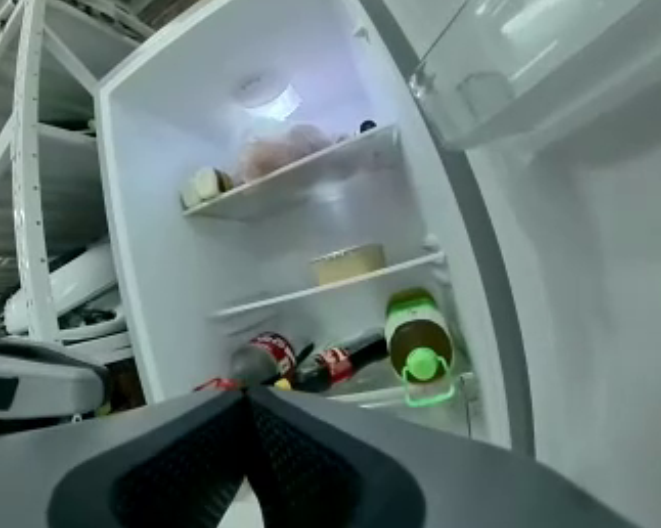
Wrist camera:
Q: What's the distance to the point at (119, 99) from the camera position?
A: In camera coordinates, the point at (119, 99) has a depth of 42.1 centimetres.
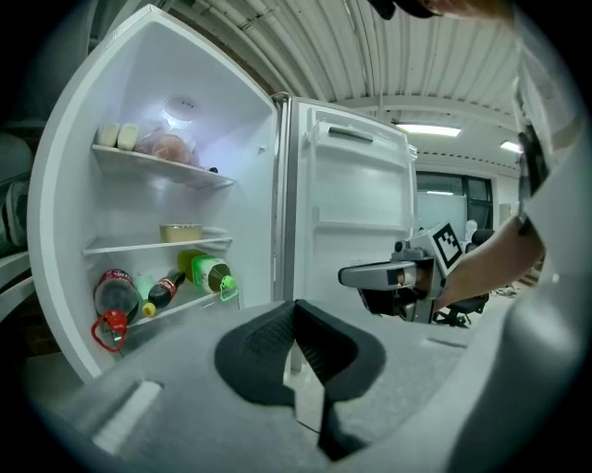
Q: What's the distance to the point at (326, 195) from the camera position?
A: In camera coordinates, the point at (326, 195) has a depth of 37.4 centimetres.
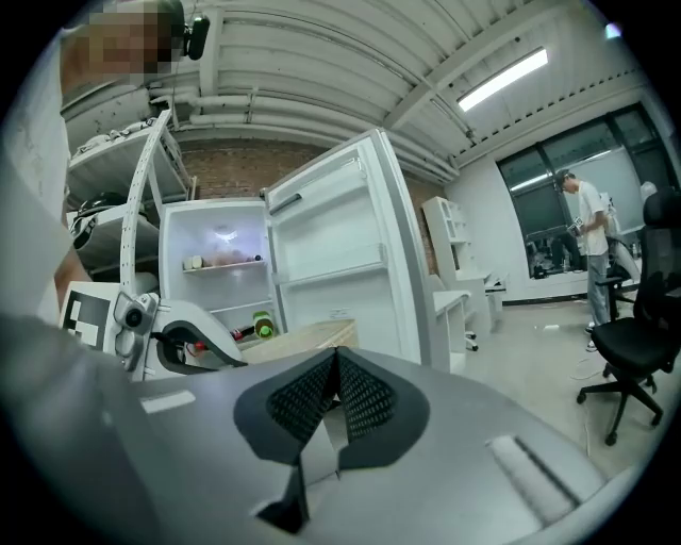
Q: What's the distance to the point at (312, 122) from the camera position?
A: In camera coordinates, the point at (312, 122) has a depth of 123.8 centimetres.
